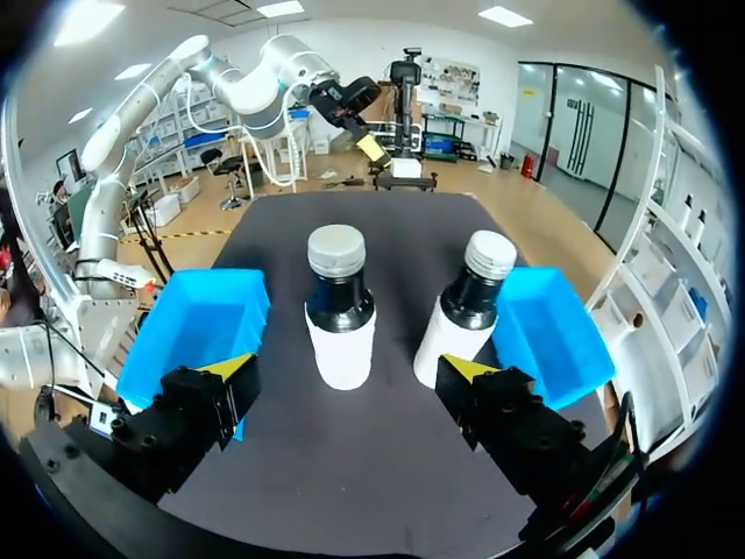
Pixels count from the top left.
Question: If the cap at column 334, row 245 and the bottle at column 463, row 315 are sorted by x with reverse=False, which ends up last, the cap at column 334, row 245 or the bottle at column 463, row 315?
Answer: the bottle

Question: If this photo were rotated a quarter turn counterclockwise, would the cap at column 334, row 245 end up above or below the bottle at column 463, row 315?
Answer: below

